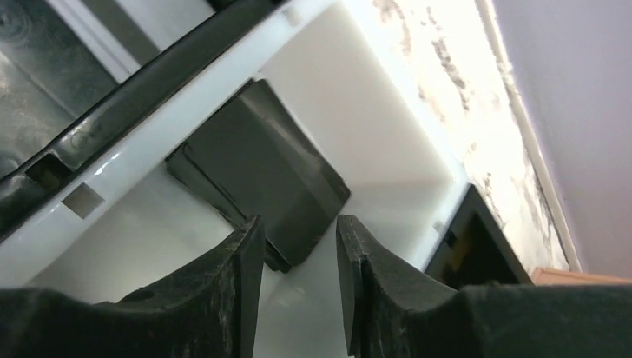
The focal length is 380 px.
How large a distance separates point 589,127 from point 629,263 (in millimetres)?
174

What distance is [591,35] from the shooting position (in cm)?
33.3

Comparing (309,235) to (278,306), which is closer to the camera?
(278,306)

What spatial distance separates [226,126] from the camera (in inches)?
7.25

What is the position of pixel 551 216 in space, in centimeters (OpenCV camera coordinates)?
(26.4, 4.2, 41.7)

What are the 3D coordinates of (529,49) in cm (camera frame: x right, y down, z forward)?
(21.7, -13.0, 37.4)

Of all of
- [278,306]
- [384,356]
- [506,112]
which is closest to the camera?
[384,356]

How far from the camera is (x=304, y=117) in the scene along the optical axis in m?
0.208

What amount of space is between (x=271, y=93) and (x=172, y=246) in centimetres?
9.1

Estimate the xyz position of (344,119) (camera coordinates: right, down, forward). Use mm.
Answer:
(15, -31, 193)

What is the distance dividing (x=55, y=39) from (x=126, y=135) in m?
0.092

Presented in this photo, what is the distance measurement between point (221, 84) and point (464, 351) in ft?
0.329

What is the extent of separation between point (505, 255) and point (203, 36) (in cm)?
18.7

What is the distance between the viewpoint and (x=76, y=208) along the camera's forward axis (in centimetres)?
9.2

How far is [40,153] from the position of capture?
3.53 inches

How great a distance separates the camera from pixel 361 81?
0.169 metres

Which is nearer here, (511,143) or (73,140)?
(73,140)

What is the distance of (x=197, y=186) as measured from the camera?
18.0 cm

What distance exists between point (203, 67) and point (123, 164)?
0.037 meters

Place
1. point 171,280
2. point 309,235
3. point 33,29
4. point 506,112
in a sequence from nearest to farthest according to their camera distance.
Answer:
point 171,280, point 33,29, point 309,235, point 506,112

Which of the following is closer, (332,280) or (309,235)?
(332,280)

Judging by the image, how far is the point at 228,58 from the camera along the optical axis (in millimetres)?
117

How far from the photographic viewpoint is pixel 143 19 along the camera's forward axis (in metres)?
0.174
